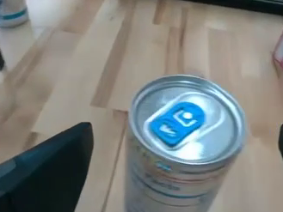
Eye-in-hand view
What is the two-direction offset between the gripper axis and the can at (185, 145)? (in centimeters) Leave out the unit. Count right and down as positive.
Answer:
-0.1, +0.5
